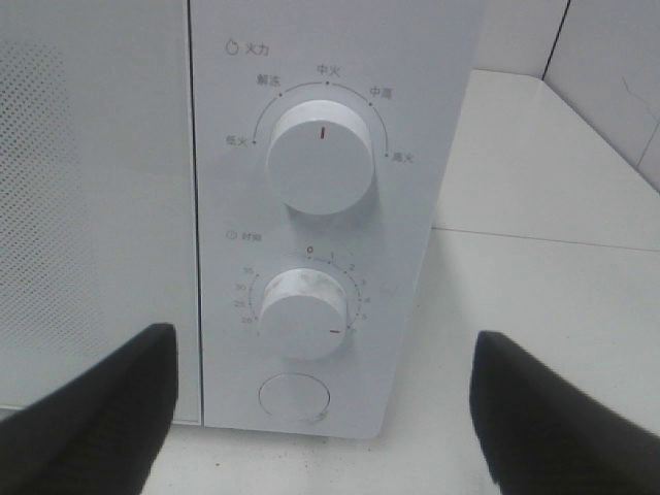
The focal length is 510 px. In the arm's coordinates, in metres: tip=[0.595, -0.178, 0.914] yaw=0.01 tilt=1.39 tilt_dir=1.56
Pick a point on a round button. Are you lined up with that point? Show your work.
Round button: pixel (296, 397)
Going straight down, the gripper lands: below the picture
Gap right in the picture ~ 0.000 m
Gap up in the picture ~ 0.088 m
Picture right, in the arm's axes = (cos(yaw), sin(yaw)) = (cos(0.01), sin(0.01)) = (1.000, 0.010)
Picture up, in the arm's axes = (-sin(yaw), cos(yaw)) = (-0.010, 1.000)
Move = gap right * picture right + gap up * picture up = 0.000 * (1.000, 0.010) + 0.088 * (-0.010, 1.000) = (-0.001, 0.088) m
Goal = tip + move = (0.595, -0.178) + (-0.001, 0.088) = (0.594, -0.090) m
Distance to move = sqrt((-0.001)**2 + 0.088**2) = 0.088 m
Lined up (within 0.02 m)? 0.088 >= 0.02, so no
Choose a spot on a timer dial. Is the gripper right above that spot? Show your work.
Timer dial: pixel (304, 314)
Going straight down, the gripper lands: below the picture
Gap right in the picture ~ -0.003 m
Gap up in the picture ~ 0.071 m
Picture right, in the arm's axes = (cos(yaw), sin(yaw)) = (cos(0.01), sin(0.01)) = (1.000, 0.010)
Picture up, in the arm's axes = (-sin(yaw), cos(yaw)) = (-0.010, 1.000)
Move = gap right * picture right + gap up * picture up = -0.003 * (1.000, 0.010) + 0.071 * (-0.010, 1.000) = (-0.004, 0.071) m
Goal = tip + move = (0.595, -0.178) + (-0.004, 0.071) = (0.591, -0.107) m
Distance to move = sqrt((-0.004)**2 + 0.071**2) = 0.071 m
Lined up (within 0.02 m)? 0.071 >= 0.02, so no
